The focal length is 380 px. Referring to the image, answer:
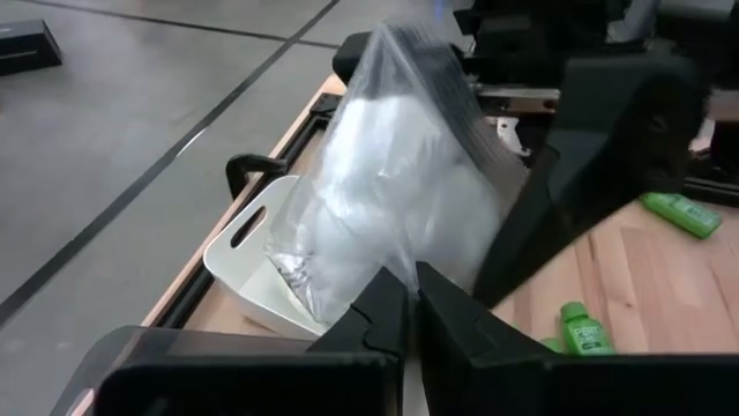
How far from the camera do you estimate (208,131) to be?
1928mm

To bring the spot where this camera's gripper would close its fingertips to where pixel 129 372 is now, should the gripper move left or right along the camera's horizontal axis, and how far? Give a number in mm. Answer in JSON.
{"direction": "left", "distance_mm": 33}

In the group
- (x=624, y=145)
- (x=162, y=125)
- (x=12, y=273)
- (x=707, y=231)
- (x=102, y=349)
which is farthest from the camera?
(x=162, y=125)

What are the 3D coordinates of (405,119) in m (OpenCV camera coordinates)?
(0.011, -0.030, 0.120)

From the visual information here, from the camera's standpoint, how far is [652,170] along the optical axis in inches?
4.71

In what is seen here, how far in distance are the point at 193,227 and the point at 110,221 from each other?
35.6 centimetres

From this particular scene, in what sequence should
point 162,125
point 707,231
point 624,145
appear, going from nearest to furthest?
point 624,145, point 707,231, point 162,125

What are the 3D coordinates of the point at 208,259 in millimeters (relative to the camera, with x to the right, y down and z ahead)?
(-145, 42, 329)

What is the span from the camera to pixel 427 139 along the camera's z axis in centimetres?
12.1

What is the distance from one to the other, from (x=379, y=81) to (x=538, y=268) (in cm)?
7.8

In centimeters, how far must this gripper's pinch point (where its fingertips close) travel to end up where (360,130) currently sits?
4.8

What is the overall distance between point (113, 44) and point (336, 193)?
3302 mm

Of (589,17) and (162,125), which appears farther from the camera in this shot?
(162,125)

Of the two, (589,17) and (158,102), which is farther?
(158,102)

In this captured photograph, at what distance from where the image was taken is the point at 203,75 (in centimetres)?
232.8

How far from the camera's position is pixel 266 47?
259.6cm

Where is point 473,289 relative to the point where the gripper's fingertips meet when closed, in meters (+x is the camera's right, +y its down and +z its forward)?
(0.020, 0.004, 0.001)

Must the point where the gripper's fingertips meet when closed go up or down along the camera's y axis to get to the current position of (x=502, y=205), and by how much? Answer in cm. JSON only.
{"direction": "up", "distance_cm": 2.1}

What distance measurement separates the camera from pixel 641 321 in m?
0.382

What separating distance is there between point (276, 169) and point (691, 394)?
0.495 m

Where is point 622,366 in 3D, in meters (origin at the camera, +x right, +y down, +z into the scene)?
(0.024, 0.015, 0.035)

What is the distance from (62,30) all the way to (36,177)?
1.734 m

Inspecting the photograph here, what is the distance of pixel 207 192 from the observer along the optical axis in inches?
64.03

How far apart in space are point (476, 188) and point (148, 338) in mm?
273

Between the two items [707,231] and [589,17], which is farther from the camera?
[707,231]

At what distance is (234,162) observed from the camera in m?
0.495

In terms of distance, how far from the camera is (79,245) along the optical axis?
56.19 inches
